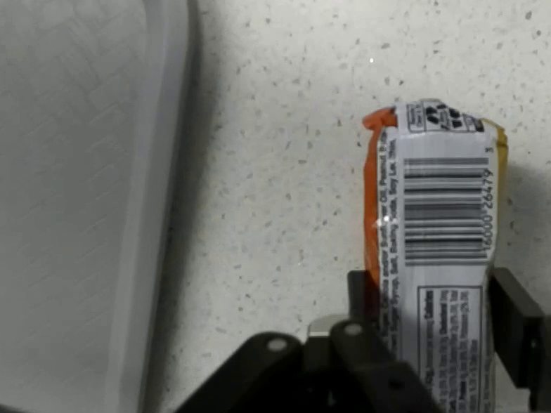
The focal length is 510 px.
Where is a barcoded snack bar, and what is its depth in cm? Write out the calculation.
Location: (436, 159)
Edge pixels: (365, 260), (493, 259)
Size in pixels = √((493 − 365)² + (260 − 259)²) = 128 px
Physical size ≈ 3.9 cm
Depth = focal length × physical size / size in pixels = 510 × 3.9 / 128 = 15.5 cm
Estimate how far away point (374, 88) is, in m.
0.208
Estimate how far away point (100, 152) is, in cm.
20.9
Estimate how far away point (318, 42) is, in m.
0.203
